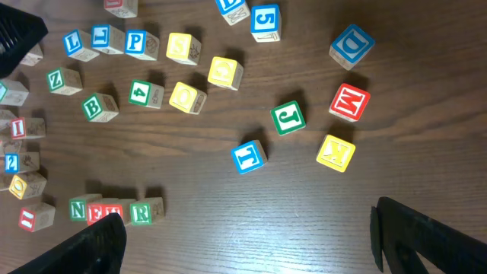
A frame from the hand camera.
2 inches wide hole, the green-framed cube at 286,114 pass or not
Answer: Yes.
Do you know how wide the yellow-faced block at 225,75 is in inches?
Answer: 1.5 inches.
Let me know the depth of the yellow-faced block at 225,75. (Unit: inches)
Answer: 11.1 inches.
